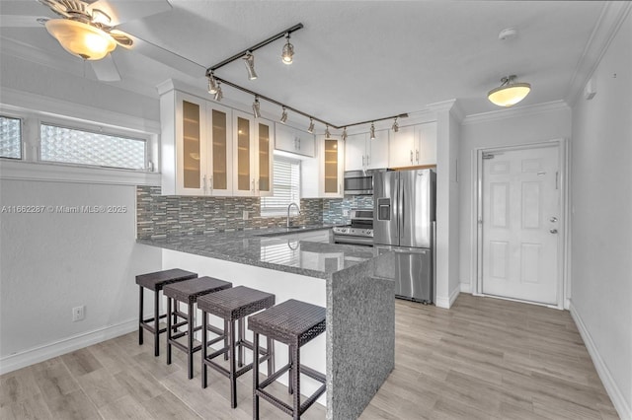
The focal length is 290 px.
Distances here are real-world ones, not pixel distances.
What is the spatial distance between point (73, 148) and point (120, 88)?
2.30 ft

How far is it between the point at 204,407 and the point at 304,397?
61 cm

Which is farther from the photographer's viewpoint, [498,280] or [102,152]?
[498,280]

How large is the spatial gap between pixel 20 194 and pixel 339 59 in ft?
8.72

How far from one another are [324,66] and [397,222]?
211 cm

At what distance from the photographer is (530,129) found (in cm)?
354

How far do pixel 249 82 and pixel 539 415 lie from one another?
10.9 feet

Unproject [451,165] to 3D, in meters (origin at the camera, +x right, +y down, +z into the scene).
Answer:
(1.65, -0.55, 3.52)

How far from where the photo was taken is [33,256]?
2.26m

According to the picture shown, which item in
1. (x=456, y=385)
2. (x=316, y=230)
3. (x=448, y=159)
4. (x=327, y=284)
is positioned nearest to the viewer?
(x=327, y=284)

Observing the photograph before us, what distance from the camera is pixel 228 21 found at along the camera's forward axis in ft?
6.15

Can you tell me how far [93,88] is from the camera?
2.55m

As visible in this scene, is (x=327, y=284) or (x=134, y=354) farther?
(x=134, y=354)

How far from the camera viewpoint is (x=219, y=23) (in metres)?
1.89

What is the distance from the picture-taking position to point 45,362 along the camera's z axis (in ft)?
7.47

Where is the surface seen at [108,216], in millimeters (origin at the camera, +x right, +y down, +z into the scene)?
(-1896, 59, 2643)

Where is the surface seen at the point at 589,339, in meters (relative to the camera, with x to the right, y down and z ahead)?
(2.27, 1.08, 2.40)

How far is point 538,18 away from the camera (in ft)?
5.95

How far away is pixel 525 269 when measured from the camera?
3.63 m

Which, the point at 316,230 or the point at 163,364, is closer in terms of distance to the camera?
the point at 163,364

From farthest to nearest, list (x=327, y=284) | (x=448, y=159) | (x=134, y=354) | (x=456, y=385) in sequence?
(x=448, y=159), (x=134, y=354), (x=456, y=385), (x=327, y=284)

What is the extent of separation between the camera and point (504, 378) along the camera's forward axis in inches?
80.6

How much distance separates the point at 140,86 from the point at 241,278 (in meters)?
2.10
